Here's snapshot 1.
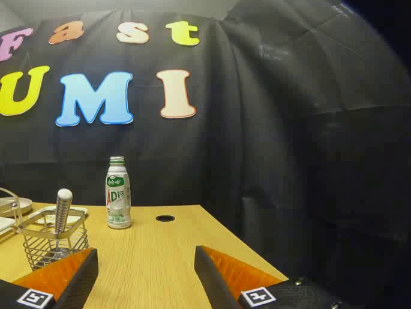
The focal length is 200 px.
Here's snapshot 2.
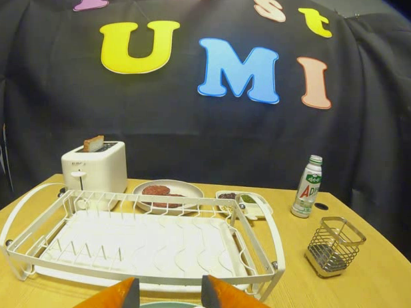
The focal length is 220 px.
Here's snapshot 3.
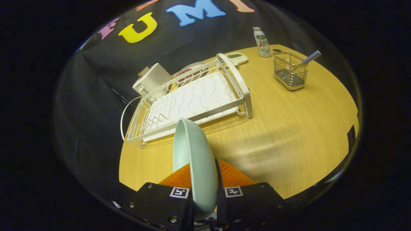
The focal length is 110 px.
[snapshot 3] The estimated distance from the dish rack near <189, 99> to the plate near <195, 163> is 32.1 centimetres.
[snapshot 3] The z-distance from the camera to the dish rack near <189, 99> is 37.5 centimetres.
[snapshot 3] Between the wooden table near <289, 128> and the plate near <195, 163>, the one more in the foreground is the plate.
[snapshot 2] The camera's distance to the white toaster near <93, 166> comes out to 44.3 centimetres.
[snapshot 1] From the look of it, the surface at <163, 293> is 17.8 centimetres from the camera.
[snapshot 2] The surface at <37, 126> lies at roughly 71.5 centimetres from the camera.
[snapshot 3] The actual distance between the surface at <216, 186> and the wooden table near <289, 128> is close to 20.3 centimetres.
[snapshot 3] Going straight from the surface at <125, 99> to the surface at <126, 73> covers 33.0 centimetres.
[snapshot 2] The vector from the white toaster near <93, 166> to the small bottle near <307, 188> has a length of 56.8 centimetres.
